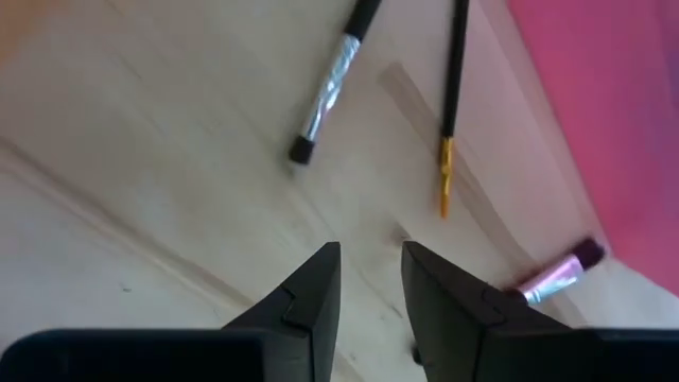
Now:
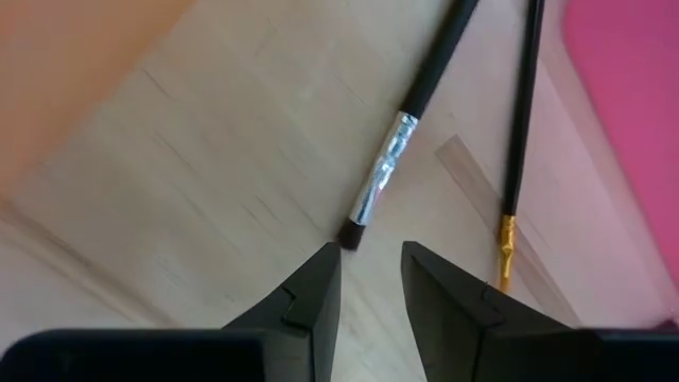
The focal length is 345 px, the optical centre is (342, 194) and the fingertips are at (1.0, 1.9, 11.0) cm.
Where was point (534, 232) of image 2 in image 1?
[470, 154]
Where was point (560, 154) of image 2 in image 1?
[493, 82]
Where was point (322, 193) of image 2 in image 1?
[274, 110]
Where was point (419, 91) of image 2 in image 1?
[360, 14]
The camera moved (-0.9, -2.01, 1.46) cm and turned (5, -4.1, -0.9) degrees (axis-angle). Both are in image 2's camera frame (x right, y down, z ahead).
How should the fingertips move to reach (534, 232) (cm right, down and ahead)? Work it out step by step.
Same point in image 1: (470, 154)
Lens distortion: small
Corrected for the turn = (470, 154) rotated by (-5, 4.1, 0.9) degrees = (498, 186)
Parallax in y = 186 − 232 = -46 px
Pixels from centre = 186 − 194 = -8 px
Depth = (focal length × move down − pixels from centre × move ahead) / parallax = (345 × (-2.01) − (-8) × 1.46) / (-46) = (-693.45 − (-11.68)) / (-46) = -681.77 / (-46) = 14.8 cm
Right of the camera = (x − centre x) × depth / focal length = (534 − 342) × 14.8 / 345 = 8.2 cm
Down from the camera = (y − centre y) × depth / focal length = (232 − 194) × 14.8 / 345 = 1.6 cm
Offset = (right, down, depth) − fingertips = (8.2, 1.6, 14.8) − (1.0, 1.9, 11.0) = (7.2, -0.3, 3.8) cm
Would closing now pinch that exact spot? no
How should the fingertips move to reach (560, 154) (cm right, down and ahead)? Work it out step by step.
Same point in image 1: (493, 82)
Lens distortion: small
Corrected for the turn = (493, 82) rotated by (-5, 4.1, 0.9) degrees = (521, 114)
Parallax in y = 114 − 154 = -40 px
Pixels from centre = 114 − 194 = -80 px
Depth = (focal length × move down − pixels from centre × move ahead) / parallax = (345 × (-2.01) − (-80) × 1.46) / (-40) = (-693.45 − (-116.8)) / (-40) = -576.65 / (-40) = 14.4 cm
Right of the camera = (x − centre x) × depth / focal length = (560 − 342) × 14.4 / 345 = 9.1 cm
Down from the camera = (y − centre y) × depth / focal length = (154 − 194) × 14.4 / 345 = -1.7 cm
Offset = (right, down, depth) − fingertips = (9.1, -1.7, 14.4) − (1.0, 1.9, 11.0) = (8.1, -3.6, 3.4) cm
Would closing now pinch that exact spot? no
